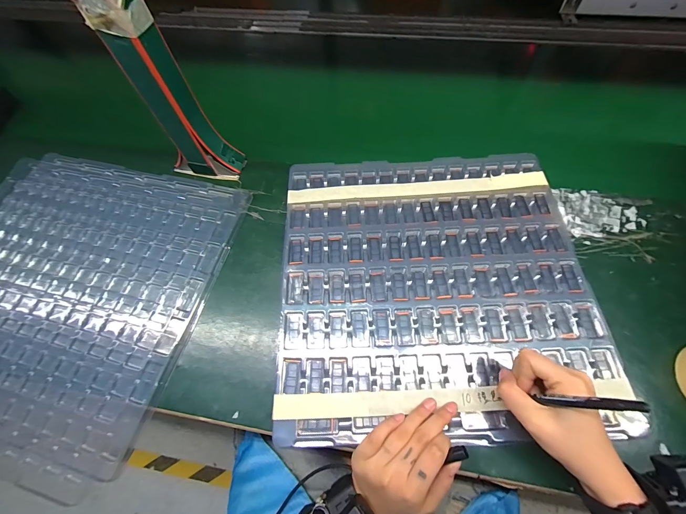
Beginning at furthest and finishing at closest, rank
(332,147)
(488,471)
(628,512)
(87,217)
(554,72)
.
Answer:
1. (332,147)
2. (554,72)
3. (87,217)
4. (488,471)
5. (628,512)

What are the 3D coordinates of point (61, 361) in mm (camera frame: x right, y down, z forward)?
(-355, 131, 370)

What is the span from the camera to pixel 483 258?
39.7cm

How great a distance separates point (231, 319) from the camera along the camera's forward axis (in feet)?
1.282

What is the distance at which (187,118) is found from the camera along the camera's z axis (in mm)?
403

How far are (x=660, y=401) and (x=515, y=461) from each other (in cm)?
18.4

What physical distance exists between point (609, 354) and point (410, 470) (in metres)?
0.267

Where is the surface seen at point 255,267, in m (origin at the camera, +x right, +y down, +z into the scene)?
(-0.127, 0.015, 0.422)

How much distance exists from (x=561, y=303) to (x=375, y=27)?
68.6cm

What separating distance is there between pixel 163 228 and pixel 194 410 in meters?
0.261

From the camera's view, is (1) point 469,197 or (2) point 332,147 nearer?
(1) point 469,197

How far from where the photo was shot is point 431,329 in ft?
1.198

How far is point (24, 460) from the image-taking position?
1.041 feet

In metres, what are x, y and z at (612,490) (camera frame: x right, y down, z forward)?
(0.230, 0.200, 0.251)

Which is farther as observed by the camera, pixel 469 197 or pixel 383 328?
pixel 469 197

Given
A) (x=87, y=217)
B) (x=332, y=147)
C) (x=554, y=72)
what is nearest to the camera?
(x=87, y=217)

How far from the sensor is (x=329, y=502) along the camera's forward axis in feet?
1.080

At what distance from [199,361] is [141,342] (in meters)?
0.077

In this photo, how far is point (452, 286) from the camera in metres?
0.387

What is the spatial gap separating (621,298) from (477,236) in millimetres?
194

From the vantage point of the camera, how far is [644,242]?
40.8 cm

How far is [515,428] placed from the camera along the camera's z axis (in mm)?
313

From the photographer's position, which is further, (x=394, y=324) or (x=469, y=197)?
(x=469, y=197)
